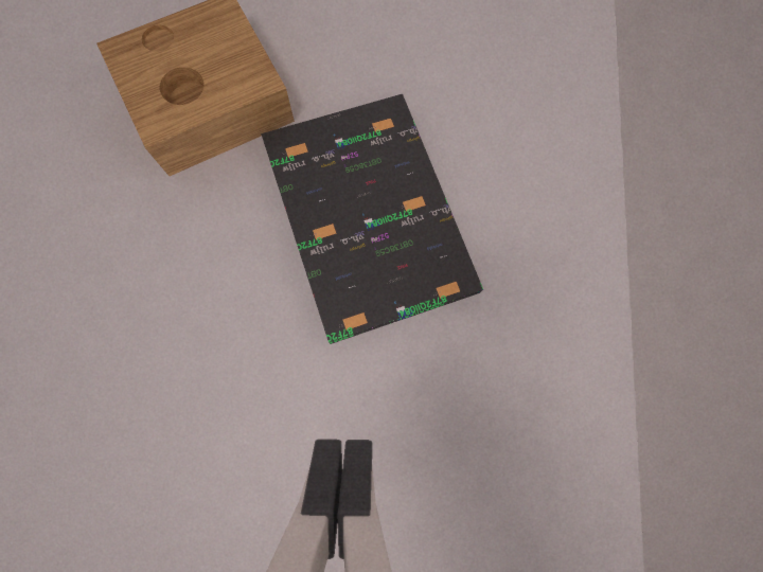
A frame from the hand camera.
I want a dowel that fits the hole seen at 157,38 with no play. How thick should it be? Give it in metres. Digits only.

0.03

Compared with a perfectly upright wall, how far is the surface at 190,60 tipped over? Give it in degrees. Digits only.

90

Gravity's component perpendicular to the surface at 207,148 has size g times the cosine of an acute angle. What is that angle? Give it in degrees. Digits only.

90

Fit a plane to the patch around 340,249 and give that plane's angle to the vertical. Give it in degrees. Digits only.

90

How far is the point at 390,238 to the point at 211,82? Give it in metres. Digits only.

0.21

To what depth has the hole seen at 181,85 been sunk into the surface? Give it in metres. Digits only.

0.02

